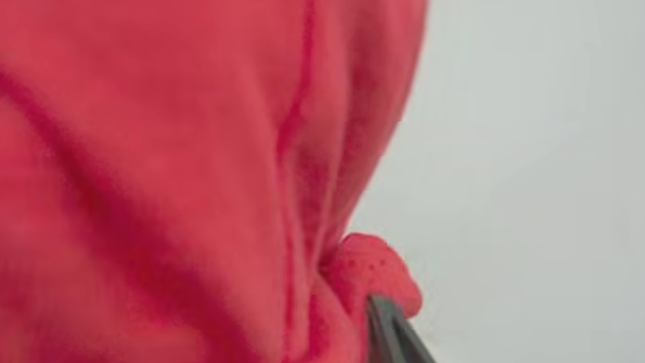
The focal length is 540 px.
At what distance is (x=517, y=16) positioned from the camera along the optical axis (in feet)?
2.216

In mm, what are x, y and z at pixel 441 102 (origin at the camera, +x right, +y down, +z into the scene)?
(156, -102, 761)

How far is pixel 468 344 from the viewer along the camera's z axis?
68.7cm

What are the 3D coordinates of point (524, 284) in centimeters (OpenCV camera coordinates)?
(25.5, 13.2, 69.4)

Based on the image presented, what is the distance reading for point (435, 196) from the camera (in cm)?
76.0

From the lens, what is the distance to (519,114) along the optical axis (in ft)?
2.237

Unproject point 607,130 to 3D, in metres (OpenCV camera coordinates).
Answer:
(0.299, -0.051, 0.611)

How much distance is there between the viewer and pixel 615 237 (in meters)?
0.612

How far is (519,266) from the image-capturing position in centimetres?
69.8

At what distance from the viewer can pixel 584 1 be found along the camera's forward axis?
618 millimetres

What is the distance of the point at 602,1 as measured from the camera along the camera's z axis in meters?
0.606

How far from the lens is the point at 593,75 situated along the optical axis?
2.026ft
